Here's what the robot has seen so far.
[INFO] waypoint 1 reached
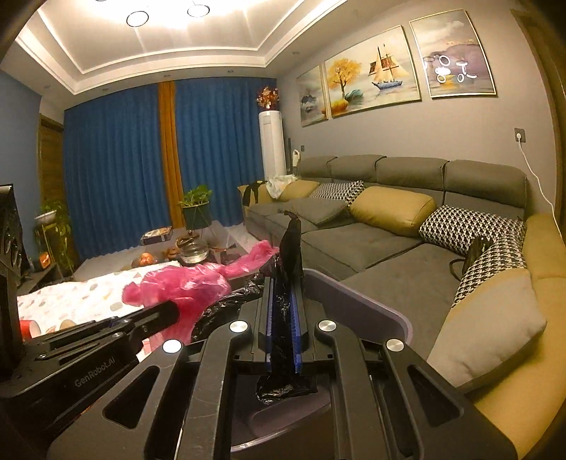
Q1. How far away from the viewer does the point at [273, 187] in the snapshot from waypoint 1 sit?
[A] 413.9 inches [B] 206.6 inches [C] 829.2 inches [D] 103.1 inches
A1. D

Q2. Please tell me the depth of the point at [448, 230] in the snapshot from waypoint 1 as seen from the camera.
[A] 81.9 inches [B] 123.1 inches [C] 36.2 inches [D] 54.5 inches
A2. C

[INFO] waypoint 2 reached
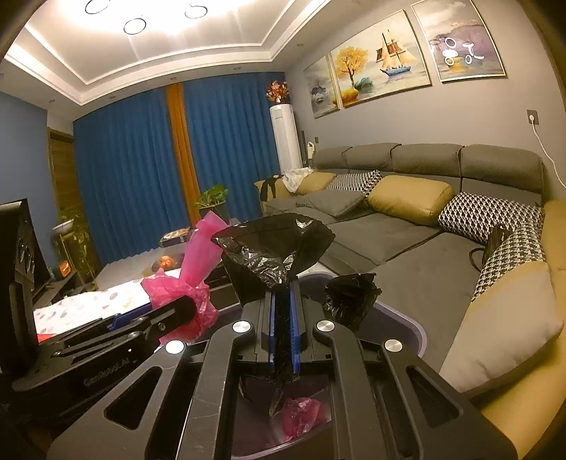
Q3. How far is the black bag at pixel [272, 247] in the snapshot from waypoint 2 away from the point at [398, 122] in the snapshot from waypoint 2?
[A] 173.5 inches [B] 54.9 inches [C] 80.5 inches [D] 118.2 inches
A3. C

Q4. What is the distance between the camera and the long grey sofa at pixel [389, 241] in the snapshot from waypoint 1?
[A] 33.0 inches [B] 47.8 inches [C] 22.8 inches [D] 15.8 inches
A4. B

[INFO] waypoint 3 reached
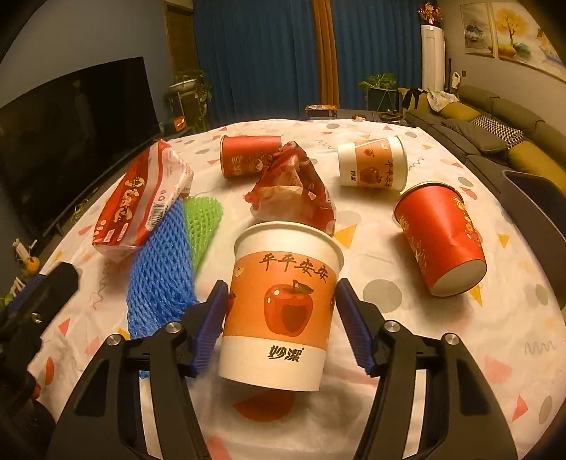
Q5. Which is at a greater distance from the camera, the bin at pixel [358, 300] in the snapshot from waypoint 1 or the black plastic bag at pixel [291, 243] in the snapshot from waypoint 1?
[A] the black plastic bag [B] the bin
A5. B

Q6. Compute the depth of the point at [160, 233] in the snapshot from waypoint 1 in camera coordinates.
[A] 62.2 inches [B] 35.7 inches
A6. A

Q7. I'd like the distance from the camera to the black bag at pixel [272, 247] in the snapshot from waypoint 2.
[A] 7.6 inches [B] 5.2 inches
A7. B

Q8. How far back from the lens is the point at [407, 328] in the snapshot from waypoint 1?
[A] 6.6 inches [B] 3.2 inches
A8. A

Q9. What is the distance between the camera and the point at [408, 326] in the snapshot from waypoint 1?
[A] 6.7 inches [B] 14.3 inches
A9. A

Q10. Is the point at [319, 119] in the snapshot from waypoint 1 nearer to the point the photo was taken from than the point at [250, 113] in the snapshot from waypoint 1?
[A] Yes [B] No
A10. A

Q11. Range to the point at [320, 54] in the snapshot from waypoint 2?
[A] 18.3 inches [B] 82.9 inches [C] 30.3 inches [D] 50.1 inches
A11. B

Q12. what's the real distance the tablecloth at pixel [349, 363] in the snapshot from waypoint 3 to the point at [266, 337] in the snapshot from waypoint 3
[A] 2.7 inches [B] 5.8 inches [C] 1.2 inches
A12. A

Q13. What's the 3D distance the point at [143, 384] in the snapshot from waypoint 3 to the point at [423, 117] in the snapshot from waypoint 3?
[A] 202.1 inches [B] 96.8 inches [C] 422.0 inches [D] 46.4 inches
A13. B

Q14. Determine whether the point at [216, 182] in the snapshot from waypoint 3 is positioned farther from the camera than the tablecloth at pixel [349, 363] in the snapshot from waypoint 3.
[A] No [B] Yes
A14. B

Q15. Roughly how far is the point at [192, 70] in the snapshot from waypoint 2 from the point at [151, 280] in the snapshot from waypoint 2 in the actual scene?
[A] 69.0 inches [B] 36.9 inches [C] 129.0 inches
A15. C

